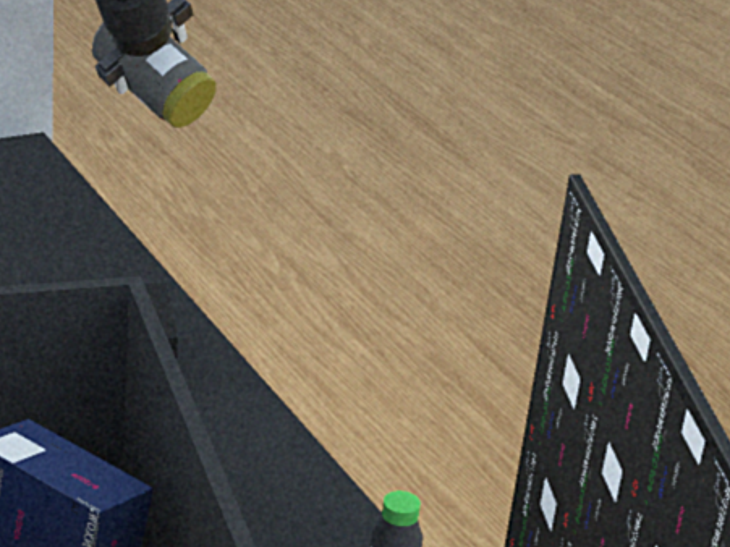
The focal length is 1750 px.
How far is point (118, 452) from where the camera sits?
60.41 inches

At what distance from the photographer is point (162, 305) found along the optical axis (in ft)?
5.70

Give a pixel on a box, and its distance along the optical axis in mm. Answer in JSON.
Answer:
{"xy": [54, 502], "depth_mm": 1281}

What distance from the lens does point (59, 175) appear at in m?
2.10

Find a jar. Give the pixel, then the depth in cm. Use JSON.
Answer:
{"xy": [164, 80], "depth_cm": 192.7}

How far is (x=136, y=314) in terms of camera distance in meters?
1.43

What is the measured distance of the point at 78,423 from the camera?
1.51m

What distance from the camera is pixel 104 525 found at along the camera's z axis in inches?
50.09

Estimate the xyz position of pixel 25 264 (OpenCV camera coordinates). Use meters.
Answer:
(-0.372, -0.010, 1.904)

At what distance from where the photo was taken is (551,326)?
3.886ft

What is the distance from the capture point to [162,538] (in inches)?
55.01

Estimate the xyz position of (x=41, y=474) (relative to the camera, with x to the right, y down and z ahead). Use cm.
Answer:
(-24.0, 15.0, 129.0)
